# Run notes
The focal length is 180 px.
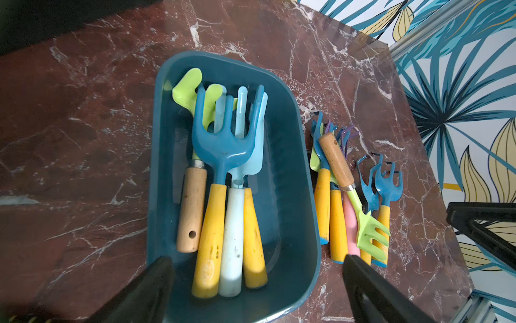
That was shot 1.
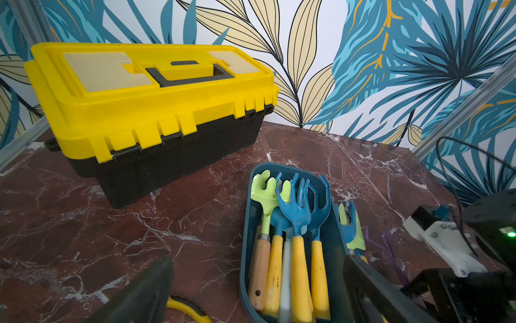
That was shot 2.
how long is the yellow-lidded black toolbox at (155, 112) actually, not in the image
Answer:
0.339 m.
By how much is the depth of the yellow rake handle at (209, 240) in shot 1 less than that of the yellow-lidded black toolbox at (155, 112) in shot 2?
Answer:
0.049 m.
